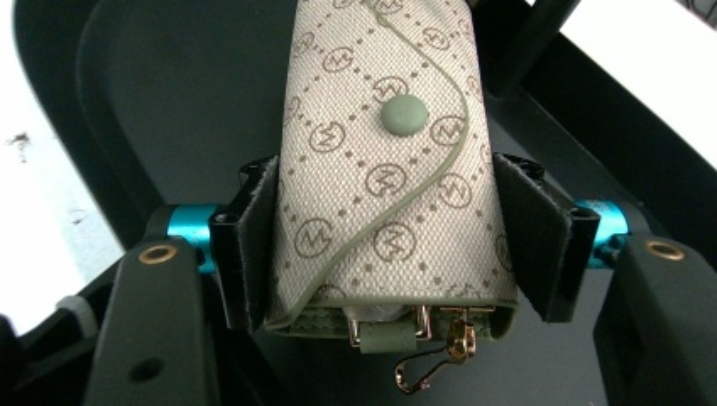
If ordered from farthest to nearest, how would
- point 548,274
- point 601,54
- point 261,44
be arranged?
point 601,54 → point 261,44 → point 548,274

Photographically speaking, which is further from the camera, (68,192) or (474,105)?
(68,192)

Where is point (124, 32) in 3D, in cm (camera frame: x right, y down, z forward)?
(-9.6, -7.0, 15.0)

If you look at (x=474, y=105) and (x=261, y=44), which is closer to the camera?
(x=474, y=105)

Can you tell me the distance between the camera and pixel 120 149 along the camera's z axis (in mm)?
133

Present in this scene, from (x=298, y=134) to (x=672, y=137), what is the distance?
0.119 meters

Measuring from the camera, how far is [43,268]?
117 mm

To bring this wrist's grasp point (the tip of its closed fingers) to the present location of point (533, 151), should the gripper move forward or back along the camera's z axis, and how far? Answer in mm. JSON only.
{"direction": "forward", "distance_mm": 32}

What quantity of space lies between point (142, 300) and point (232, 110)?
0.331 feet

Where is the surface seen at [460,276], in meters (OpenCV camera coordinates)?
(0.022, 0.016, 0.080)

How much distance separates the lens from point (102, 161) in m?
0.128

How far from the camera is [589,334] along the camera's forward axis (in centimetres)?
12.2

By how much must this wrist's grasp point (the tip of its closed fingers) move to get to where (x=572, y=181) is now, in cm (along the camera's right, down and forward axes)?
(7.3, -1.4, 2.7)

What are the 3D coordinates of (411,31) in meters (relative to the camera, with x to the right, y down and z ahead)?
(0.015, -0.047, 0.100)

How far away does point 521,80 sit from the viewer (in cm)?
14.4

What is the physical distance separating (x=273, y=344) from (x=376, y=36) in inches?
3.76

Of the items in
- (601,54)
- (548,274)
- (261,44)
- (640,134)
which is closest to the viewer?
(548,274)

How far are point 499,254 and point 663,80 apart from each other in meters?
0.165

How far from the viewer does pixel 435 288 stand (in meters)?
0.078

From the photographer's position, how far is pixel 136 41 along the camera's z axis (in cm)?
15.0

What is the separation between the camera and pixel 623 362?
0.218ft

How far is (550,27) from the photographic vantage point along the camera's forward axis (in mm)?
120

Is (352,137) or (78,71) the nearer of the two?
(352,137)

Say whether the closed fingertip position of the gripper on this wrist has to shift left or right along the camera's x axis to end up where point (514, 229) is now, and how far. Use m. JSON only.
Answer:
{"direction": "right", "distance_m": 0.028}

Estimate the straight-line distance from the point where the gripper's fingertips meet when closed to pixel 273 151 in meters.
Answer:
0.054

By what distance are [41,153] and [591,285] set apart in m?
0.199
